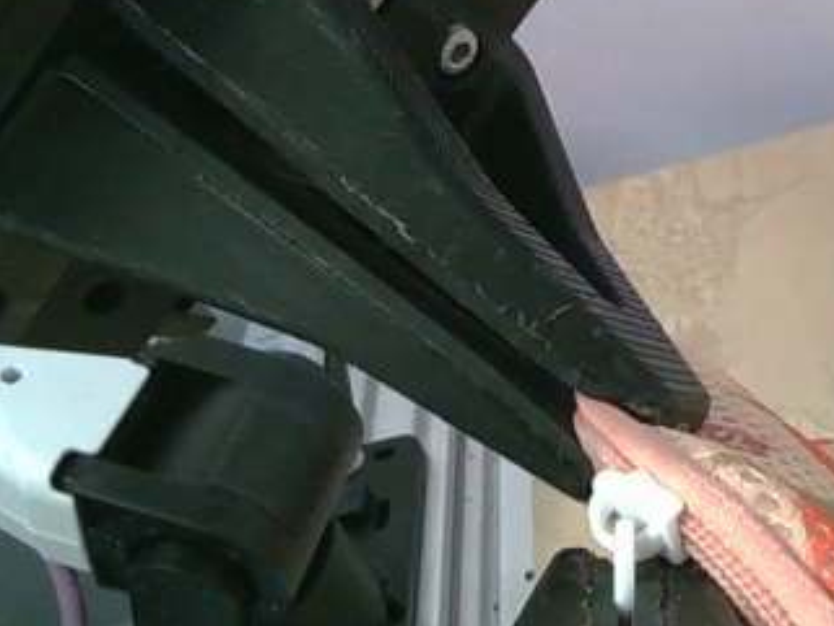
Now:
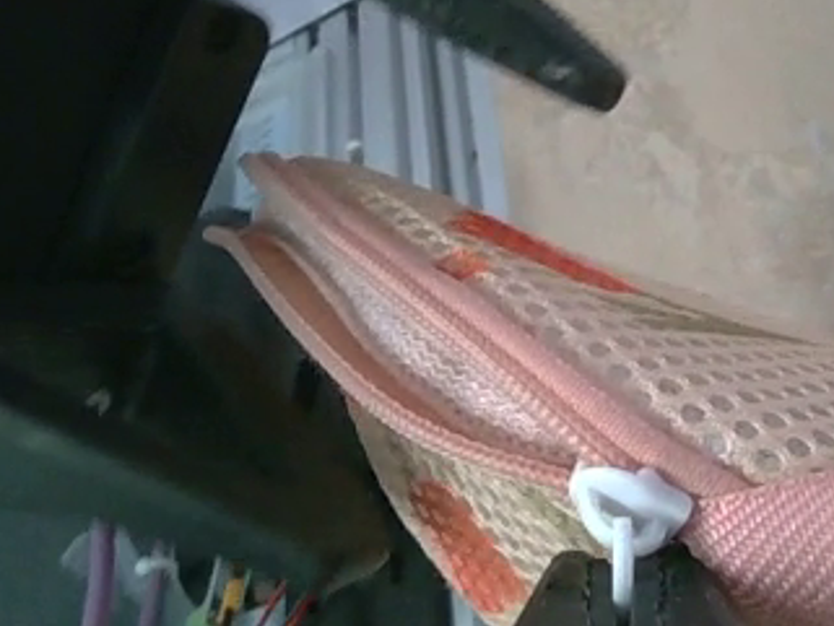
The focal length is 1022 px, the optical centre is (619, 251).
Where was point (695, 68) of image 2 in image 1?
[736, 320]
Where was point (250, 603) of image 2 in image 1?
out of view
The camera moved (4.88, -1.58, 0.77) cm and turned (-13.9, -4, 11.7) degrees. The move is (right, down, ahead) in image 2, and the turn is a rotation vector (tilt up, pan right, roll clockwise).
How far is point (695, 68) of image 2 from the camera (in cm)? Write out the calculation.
Same point in image 1: (736, 320)
Lens distortion: small
Corrected for the turn = (736, 320) rotated by (13.9, 4, -11.7) degrees = (797, 38)
Shift in x = 797 - 695 = 102 px
Pixels from centre = 797 - 619 = 178 px
Depth = (focal length × move right - pixels from centre × move ahead) / shift = (1022 × 4.88 - 178 × 0.77) / 102 = (4987.36 - 137.06) / 102 = 4850.3 / 102 = 47.6 cm
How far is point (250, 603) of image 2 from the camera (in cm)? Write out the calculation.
Same point in image 1: out of view, so can't triangulate
Estimated depth ≈ 41.0 cm
